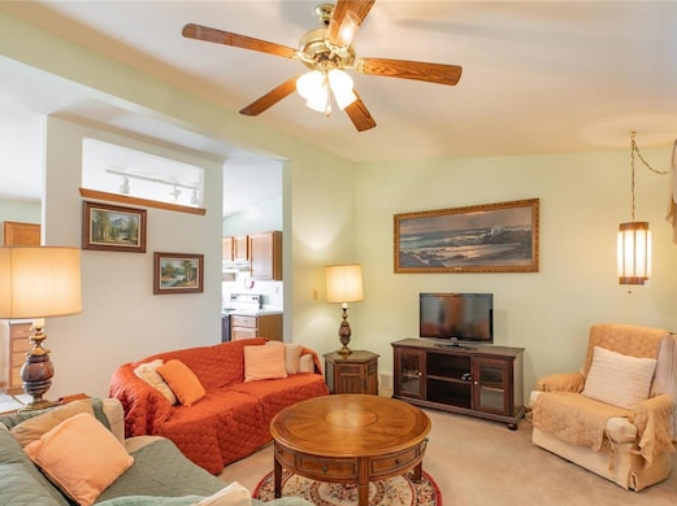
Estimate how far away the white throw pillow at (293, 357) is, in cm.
362.9
